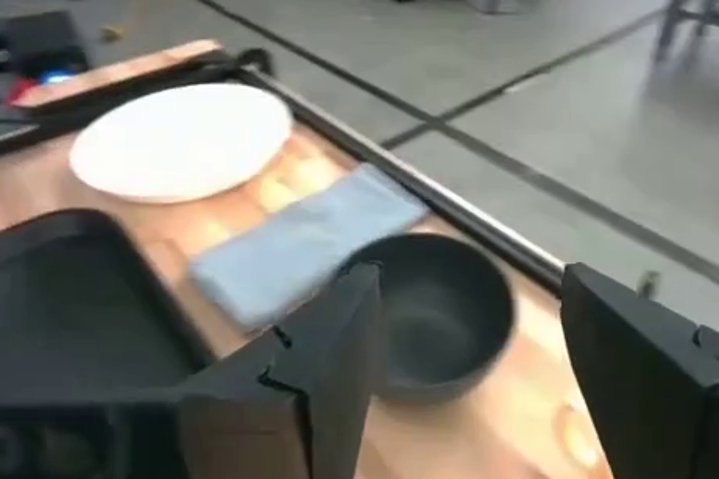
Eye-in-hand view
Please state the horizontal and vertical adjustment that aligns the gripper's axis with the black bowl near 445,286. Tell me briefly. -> Shift 0.1 cm left and 16.7 cm down.
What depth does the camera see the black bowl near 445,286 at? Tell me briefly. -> Depth: 44.4 cm.
